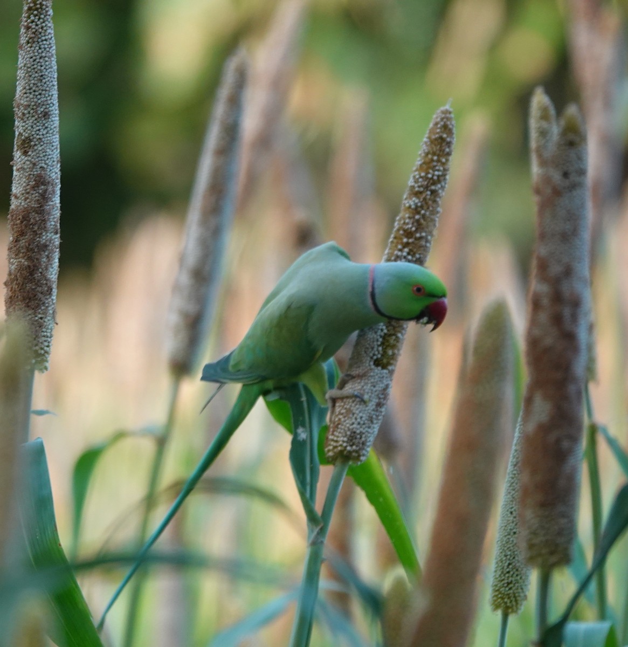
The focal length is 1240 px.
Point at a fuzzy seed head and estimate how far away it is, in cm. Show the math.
Location: (556, 338)
Edge pixels: (549, 568), (568, 109)
Span in the image = √((568 - 549)² + (568 - 109)²) = 459 px
Real span ≈ 23.8 cm
Depth = focal length · real span / span in the image = 1240 · 23.8 / 459 = 64.3 cm
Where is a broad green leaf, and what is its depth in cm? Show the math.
Location: (367, 484)
Edge pixels: (276, 397), (420, 576)
Span in the image = √((420 - 276)² + (576 - 397)²) = 230 px
Real span ≈ 14.3 cm
Depth = focal length · real span / span in the image = 1240 · 14.3 / 230 = 77.1 cm
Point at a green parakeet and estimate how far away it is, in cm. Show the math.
Location: (310, 338)
Edge pixels: (103, 615), (411, 263)
Span in the image = √((411 - 103)² + (615 - 263)²) = 468 px
Real span ≈ 30.7 cm
Depth = focal length · real span / span in the image = 1240 · 30.7 / 468 = 81.3 cm
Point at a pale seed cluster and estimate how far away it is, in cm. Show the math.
Location: (392, 334)
Edge pixels: (346, 458), (449, 109)
Span in the image = √((449 - 346)² + (458 - 109)²) = 364 px
Real span ≈ 22.2 cm
Depth = focal length · real span / span in the image = 1240 · 22.2 / 364 = 75.6 cm
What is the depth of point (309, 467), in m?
0.753
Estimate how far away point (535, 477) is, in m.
0.640
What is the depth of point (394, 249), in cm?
77.2
